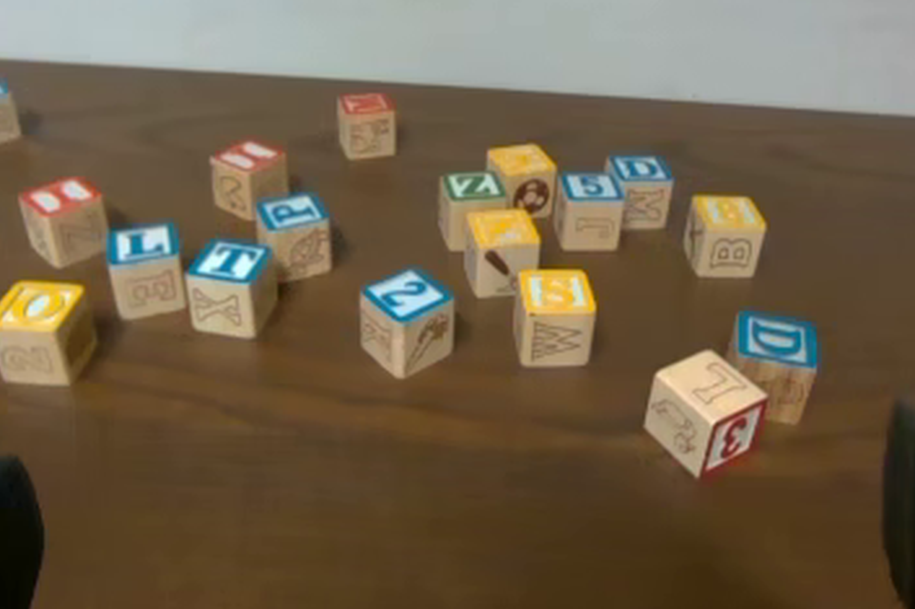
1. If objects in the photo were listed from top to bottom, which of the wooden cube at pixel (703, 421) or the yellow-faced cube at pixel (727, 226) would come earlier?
the yellow-faced cube
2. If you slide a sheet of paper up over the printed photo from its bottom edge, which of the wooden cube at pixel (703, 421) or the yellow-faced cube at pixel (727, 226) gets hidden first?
the wooden cube
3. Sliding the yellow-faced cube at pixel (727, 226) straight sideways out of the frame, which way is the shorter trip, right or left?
right
